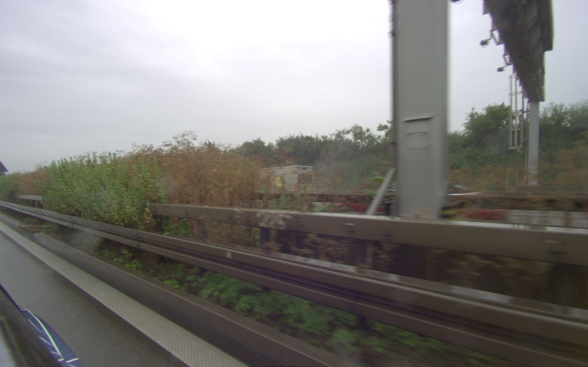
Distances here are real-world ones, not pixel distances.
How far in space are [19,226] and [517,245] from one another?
1605cm

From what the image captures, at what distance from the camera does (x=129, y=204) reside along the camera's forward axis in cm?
530

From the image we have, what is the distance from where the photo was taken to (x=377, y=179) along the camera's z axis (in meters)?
4.93

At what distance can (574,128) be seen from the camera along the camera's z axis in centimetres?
2208

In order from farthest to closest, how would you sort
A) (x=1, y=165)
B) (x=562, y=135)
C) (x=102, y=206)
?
1. (x=1, y=165)
2. (x=562, y=135)
3. (x=102, y=206)

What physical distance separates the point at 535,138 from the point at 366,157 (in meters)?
14.9

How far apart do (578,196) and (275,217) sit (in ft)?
15.9

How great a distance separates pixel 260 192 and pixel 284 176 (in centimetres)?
67

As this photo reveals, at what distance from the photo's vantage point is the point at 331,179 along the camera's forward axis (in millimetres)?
5599

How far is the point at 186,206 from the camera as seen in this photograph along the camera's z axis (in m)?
5.11

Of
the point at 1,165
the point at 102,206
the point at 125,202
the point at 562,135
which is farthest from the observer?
the point at 1,165

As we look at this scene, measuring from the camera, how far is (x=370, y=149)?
31710 millimetres

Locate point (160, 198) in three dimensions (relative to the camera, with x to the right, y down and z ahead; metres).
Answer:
(-2.16, 0.27, 5.12)

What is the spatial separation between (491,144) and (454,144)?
9.25 feet

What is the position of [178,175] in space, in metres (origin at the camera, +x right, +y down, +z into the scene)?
(-2.01, -0.13, 5.55)

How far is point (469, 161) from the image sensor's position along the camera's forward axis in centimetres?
2455

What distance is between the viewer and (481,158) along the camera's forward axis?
78.5ft

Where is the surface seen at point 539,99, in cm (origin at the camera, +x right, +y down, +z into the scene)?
(1523, -489, 1858)

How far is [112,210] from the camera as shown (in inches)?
236

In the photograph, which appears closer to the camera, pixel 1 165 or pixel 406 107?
pixel 406 107

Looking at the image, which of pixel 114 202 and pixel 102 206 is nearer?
pixel 114 202

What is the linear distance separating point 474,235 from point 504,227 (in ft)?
0.57

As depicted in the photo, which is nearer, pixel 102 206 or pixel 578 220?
pixel 578 220
